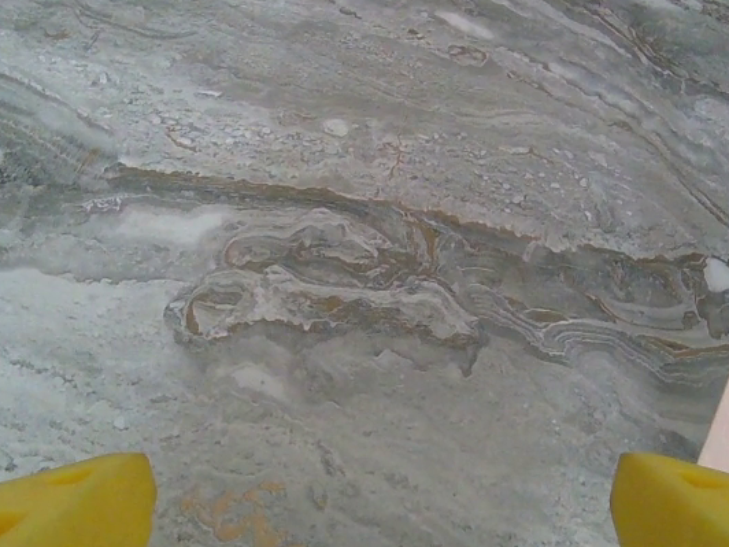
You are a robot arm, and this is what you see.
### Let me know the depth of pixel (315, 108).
about 23.2 cm

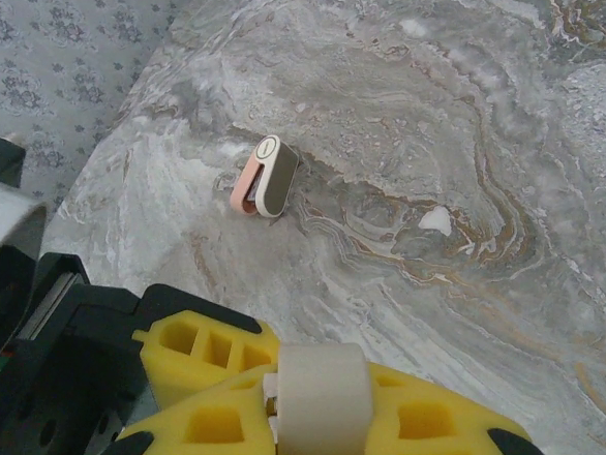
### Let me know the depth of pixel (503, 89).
about 26.0 cm

